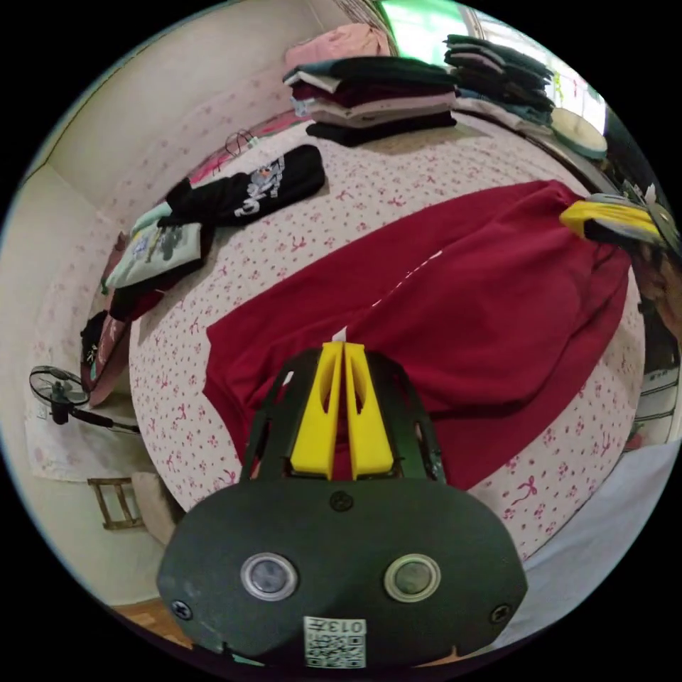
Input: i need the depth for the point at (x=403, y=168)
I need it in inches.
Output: 9.4 inches
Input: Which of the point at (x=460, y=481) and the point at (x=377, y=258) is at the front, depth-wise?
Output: The point at (x=460, y=481)
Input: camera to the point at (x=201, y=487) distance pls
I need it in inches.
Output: 7.0 inches
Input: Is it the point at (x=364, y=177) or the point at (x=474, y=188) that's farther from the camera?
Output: The point at (x=364, y=177)
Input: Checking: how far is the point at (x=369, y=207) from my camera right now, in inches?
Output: 8.9 inches
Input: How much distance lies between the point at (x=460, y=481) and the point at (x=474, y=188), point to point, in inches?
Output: 14.0 inches
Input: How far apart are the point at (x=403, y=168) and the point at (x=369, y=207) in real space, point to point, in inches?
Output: 4.8 inches
